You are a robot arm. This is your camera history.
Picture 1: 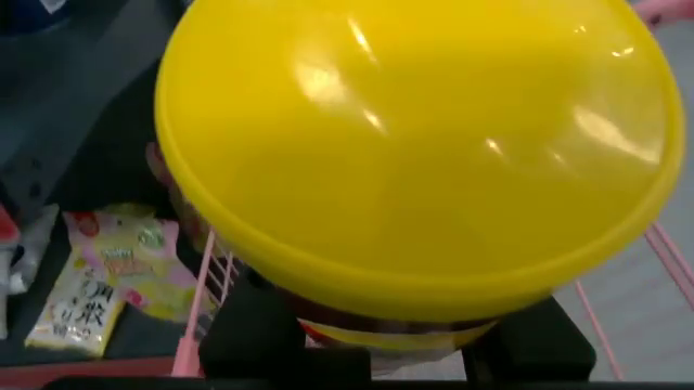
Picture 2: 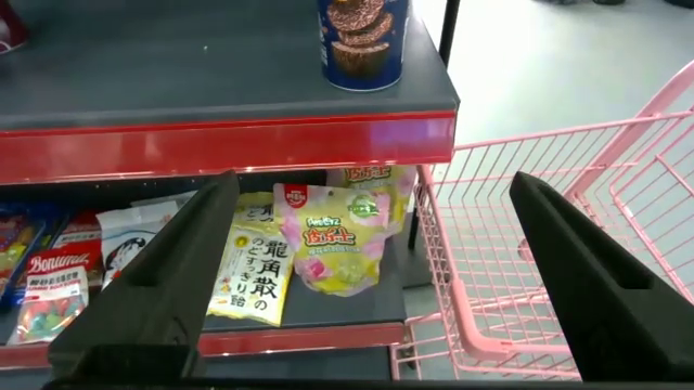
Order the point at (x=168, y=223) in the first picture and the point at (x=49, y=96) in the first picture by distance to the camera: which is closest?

point at (x=49, y=96) in the first picture

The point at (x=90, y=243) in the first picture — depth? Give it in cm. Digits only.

47.9

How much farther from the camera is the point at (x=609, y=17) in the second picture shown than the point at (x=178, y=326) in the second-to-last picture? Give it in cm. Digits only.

193.2

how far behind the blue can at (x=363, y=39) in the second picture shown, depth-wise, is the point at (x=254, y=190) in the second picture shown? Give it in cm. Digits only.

49.8

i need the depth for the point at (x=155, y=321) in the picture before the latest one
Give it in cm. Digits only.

56.6

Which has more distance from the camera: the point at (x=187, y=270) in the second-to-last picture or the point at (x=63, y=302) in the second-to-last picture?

point at (x=63, y=302) in the second-to-last picture

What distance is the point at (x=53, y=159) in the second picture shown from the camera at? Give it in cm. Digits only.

26.1

